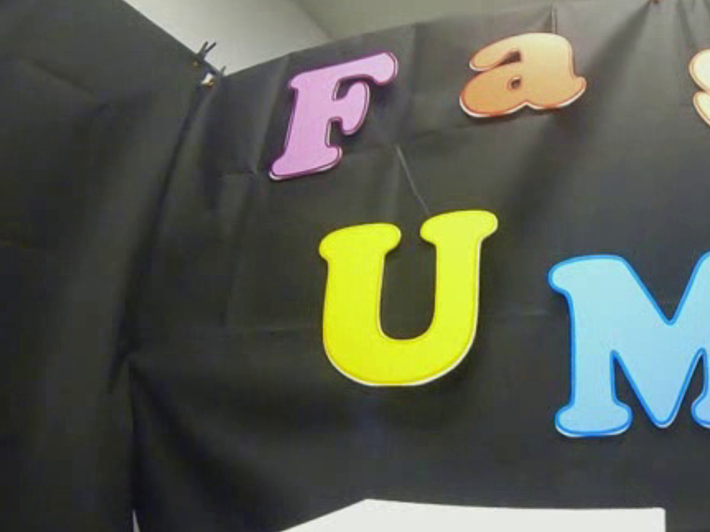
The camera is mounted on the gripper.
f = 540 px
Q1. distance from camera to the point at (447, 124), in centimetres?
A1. 97.8

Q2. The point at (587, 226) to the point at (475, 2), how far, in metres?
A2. 2.111

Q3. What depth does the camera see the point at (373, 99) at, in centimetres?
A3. 110.4

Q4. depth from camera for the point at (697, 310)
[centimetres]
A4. 63.2

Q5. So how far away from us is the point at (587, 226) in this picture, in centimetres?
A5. 76.5

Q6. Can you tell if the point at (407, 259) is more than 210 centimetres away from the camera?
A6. no

